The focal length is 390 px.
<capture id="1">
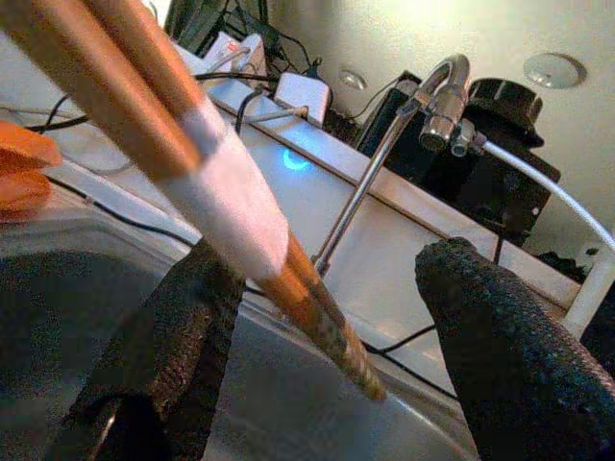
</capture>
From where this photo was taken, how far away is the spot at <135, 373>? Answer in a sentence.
The camera is separated from the spot at <135, 373> by 5.8 centimeters.
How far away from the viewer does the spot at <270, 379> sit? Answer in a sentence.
The z-distance from the camera to the spot at <270, 379> is 43.1 centimeters.
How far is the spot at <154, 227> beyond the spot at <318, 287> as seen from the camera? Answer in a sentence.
Relative to the camera, the spot at <154, 227> is deeper than the spot at <318, 287> by 41.3 centimeters.
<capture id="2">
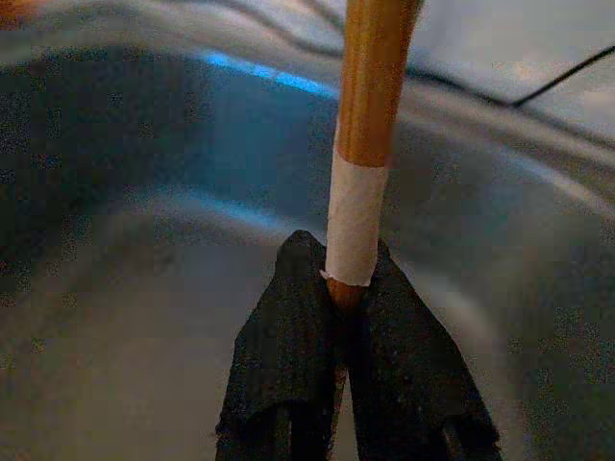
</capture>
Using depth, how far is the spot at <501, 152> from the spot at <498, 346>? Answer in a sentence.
The distance separating the spot at <501, 152> and the spot at <498, 346> is roughly 17.3 centimeters.
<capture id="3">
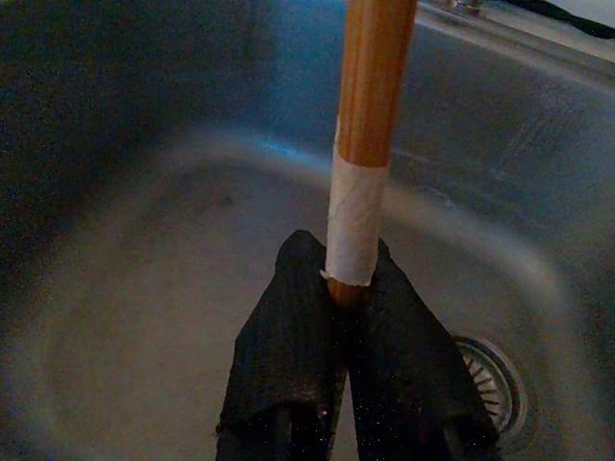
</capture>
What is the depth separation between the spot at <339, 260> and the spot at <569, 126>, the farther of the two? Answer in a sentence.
Along the optical axis, the spot at <569, 126> is offset behind the spot at <339, 260> by 22.6 centimeters.
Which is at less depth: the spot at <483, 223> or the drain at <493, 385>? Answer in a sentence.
Looking at the spot at <483, 223> and the drain at <493, 385>, the camera sits closer to the drain at <493, 385>.
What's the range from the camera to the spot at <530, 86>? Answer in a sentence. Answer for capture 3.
Relative to the camera, the spot at <530, 86> sits at a depth of 29.1 centimeters.
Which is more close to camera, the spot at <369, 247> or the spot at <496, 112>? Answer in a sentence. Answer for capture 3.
Between the spot at <369, 247> and the spot at <496, 112>, the lens is nearest to the spot at <369, 247>.
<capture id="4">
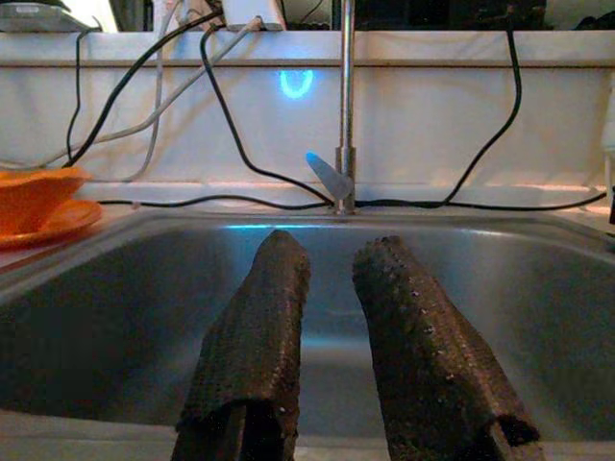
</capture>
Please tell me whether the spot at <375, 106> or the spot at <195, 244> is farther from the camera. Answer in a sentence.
Of the spot at <375, 106> and the spot at <195, 244>, the more remote from the camera is the spot at <375, 106>.
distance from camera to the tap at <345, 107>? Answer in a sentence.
The depth of the tap at <345, 107> is 46.7 centimeters.
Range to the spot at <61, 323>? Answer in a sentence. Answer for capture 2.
The distance from the camera to the spot at <61, 323> comes out to 30.7 centimeters.
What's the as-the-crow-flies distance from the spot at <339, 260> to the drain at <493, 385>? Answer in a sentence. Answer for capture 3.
As the crow flies, the spot at <339, 260> to the drain at <493, 385> is 30.6 centimeters.
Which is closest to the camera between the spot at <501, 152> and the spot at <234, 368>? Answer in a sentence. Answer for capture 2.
Looking at the spot at <501, 152> and the spot at <234, 368>, the camera sits closer to the spot at <234, 368>.
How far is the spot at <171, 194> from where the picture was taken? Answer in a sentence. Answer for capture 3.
Relative to the camera, the spot at <171, 194> sits at a depth of 34.6 centimeters.
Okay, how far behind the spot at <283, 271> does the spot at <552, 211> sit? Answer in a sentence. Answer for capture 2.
The camera's distance to the spot at <552, 211> is greater than its distance to the spot at <283, 271> by 23.8 centimeters.
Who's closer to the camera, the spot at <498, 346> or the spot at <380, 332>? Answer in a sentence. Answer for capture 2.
Looking at the spot at <498, 346> and the spot at <380, 332>, what sits nearer the lens is the spot at <380, 332>.
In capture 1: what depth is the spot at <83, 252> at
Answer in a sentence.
The estimated depth of the spot at <83, 252> from the camera is 35.6 centimeters.
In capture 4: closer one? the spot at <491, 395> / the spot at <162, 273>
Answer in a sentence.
Depth-wise, of the spot at <491, 395> and the spot at <162, 273>, the nearer is the spot at <491, 395>.
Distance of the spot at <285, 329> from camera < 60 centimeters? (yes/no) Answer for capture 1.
Yes
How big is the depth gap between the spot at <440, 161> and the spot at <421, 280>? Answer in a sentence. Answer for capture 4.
The difference in camera distance, the spot at <440, 161> minus the spot at <421, 280>, is 46.2 centimeters.
